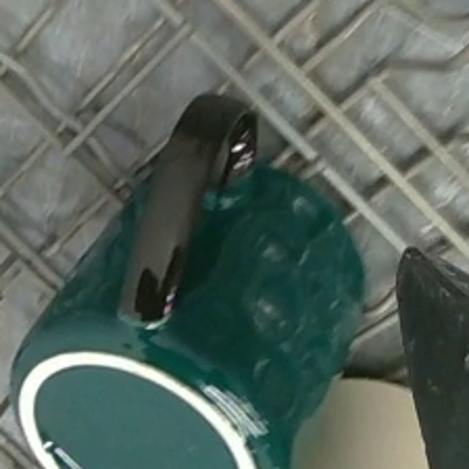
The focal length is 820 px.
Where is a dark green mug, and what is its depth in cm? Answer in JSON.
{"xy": [174, 369], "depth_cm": 19.5}
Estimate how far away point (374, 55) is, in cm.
24.1
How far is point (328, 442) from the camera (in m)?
0.265
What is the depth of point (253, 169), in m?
0.253
